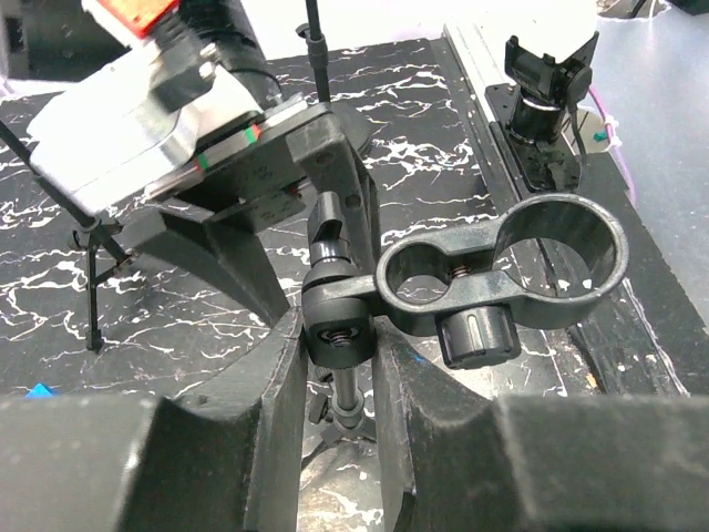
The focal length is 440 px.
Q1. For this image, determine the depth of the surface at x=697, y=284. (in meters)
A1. Approx. 0.44 meters.

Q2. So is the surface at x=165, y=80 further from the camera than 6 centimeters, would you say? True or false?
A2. True.

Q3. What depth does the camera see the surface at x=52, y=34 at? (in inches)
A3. Approx. 7 inches.

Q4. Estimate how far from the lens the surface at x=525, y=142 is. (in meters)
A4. Approx. 0.56 meters.

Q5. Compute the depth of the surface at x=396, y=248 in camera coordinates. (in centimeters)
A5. Approx. 11 centimeters.

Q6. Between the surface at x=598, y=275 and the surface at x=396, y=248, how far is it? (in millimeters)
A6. Approx. 47 millimeters.

